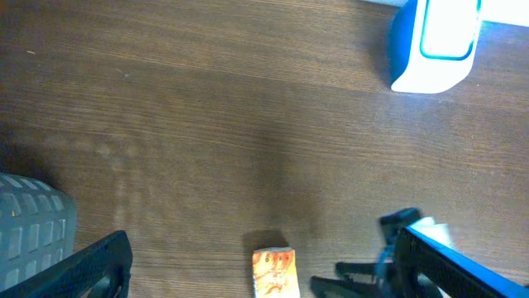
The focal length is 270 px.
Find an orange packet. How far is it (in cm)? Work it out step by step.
Location: (276, 285)
Edge pixels: (253, 274), (296, 272)
Size in the image = sqrt((296 - 253)^2 + (274 - 272)^2) = 43 px
Real size: about 5.3 cm
Depth = focal length * real size / size in the image = 270 * 5.3 / 43 = 33.3 cm
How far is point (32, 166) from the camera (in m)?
0.340
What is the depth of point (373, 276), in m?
0.277
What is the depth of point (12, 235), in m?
0.209
